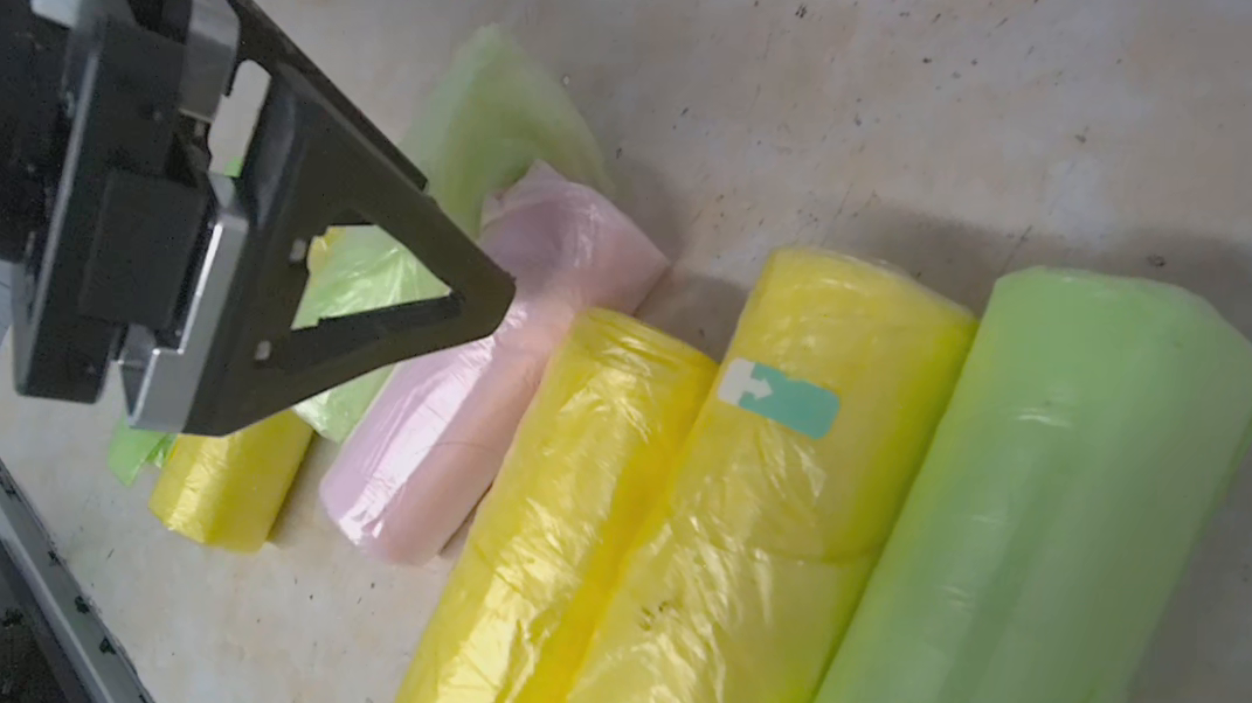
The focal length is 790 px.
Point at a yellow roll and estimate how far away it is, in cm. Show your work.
Position in the image: (807, 443)
Endpoints: (639, 536), (846, 624)
Size in the image = √((846 - 639)² + (624 - 536)²) = 225 px
True size ≈ 4.6 cm
Distance = focal length · true size / size in the image = 790 · 4.6 / 225 = 16.2 cm
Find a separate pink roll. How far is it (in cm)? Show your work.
Position in the image: (416, 466)
Endpoints: (342, 530), (607, 199)
Size in the image = √((607 - 342)² + (530 - 199)²) = 424 px
True size ≈ 12.5 cm
Distance = focal length · true size / size in the image = 790 · 12.5 / 424 = 23.3 cm
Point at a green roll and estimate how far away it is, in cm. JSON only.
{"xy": [1111, 398], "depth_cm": 13.4}
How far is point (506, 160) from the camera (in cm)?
24.3
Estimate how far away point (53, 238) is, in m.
0.127
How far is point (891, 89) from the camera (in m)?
0.221
